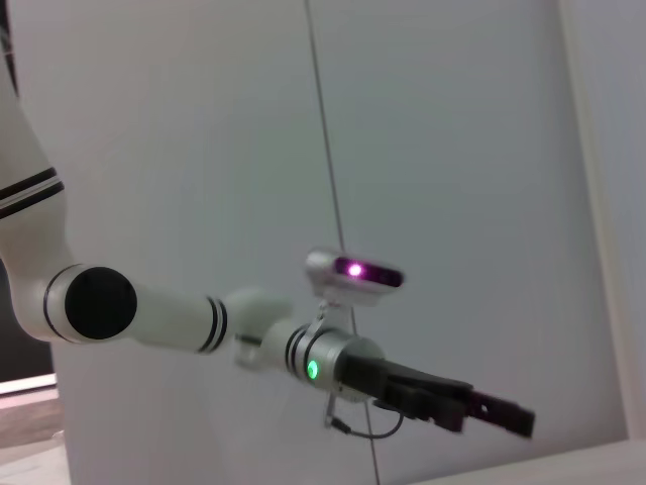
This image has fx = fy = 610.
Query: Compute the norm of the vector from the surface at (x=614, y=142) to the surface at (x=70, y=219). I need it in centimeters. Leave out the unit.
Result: 67.4
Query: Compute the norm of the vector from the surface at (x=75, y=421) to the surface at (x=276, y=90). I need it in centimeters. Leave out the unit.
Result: 47.1
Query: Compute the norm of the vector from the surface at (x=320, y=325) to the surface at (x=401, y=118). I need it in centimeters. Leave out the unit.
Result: 35.8
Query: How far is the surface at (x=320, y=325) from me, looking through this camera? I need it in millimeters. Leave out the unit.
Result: 561
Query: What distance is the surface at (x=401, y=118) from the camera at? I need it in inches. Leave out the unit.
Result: 31.8
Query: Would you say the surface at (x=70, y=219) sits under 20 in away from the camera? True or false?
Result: False
